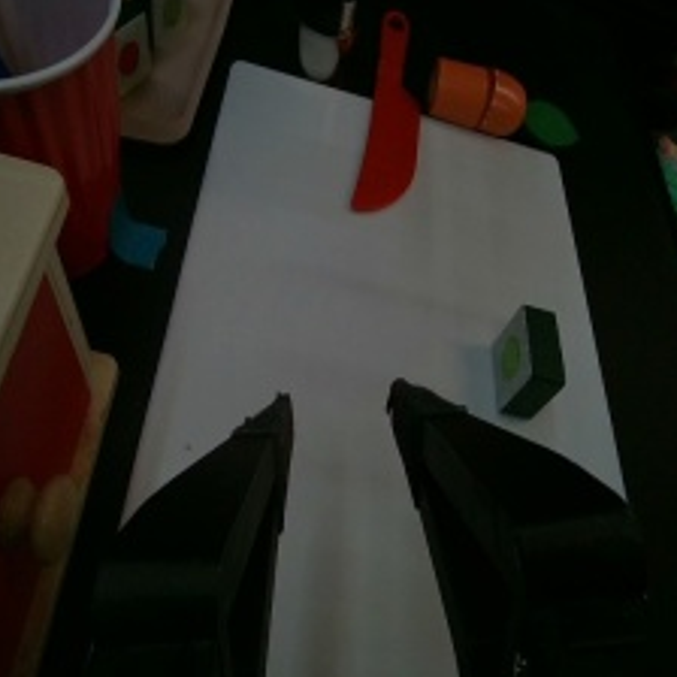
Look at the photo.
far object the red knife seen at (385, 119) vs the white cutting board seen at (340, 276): red knife
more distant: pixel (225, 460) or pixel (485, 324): pixel (485, 324)
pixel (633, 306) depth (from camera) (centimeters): 33
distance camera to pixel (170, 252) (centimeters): 27
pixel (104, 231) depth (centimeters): 25
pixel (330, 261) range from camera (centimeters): 29
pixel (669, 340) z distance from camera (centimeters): 32
